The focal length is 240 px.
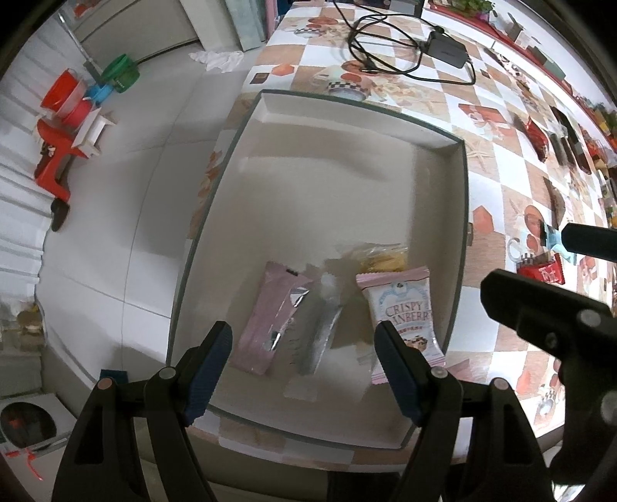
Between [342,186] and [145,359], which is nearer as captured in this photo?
[342,186]

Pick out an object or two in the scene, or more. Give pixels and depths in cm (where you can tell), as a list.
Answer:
- shallow white box (461,216): 16.6 cm
- yellow snack bag (382,259): 18.1 cm
- clear silver packet (322,332)
- pink wrapper (270,321): 17.6 cm

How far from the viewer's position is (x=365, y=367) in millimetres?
179

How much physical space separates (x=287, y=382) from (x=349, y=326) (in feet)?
0.23

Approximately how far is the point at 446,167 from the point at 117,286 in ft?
3.84

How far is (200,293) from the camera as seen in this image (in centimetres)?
19.5

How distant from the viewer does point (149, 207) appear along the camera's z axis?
2.795ft

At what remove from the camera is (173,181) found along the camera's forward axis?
0.86m

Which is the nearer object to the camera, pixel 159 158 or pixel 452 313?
pixel 452 313

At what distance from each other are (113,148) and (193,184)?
768 mm

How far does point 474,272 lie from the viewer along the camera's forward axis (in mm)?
186

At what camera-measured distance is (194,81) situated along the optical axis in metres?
0.95

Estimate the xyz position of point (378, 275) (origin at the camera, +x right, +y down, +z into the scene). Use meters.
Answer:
(0.055, 0.009, 0.167)

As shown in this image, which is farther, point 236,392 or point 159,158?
point 159,158

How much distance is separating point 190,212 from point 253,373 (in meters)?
0.81

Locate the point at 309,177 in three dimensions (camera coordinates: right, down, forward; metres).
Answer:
(0.006, -0.077, 0.205)

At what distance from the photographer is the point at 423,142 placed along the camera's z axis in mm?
198

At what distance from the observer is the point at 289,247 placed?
197mm
